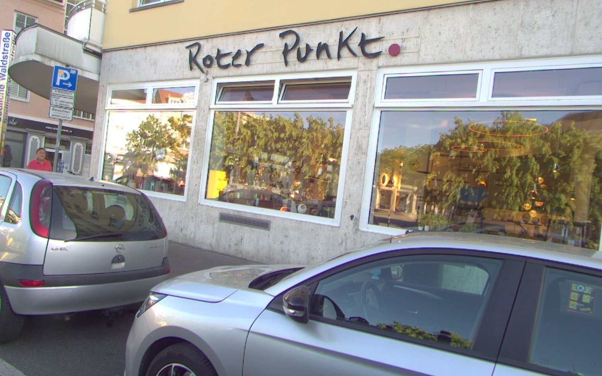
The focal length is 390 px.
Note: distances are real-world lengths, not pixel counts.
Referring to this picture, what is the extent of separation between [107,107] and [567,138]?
42.1 ft

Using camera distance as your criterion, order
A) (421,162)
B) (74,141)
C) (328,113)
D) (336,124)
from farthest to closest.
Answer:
(74,141), (336,124), (421,162), (328,113)

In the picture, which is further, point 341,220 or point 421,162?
point 421,162

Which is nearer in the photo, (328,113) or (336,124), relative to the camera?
(328,113)

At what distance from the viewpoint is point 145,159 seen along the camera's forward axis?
9948 millimetres

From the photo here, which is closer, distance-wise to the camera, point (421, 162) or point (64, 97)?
point (64, 97)

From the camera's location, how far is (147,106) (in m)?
9.22

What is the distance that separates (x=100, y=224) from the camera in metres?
3.66

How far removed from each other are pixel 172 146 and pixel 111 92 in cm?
540

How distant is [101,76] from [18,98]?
707 inches

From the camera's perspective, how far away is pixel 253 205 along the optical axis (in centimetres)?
777

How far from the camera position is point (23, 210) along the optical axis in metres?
3.20

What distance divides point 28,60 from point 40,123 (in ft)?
58.4

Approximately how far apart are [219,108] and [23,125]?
2158cm

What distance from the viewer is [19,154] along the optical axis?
2354 cm

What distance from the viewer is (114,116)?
10217 millimetres

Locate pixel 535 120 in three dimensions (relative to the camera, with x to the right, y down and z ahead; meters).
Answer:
(3.43, -0.94, 5.82)

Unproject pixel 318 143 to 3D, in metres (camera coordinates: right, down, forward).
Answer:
(0.57, -1.38, 12.56)

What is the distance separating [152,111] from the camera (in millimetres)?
9145

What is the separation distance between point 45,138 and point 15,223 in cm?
2515

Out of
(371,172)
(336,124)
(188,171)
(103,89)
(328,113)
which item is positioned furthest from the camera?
(336,124)

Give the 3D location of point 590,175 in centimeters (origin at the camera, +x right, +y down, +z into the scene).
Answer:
(562, -23, 772)

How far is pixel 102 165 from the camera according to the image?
996 cm
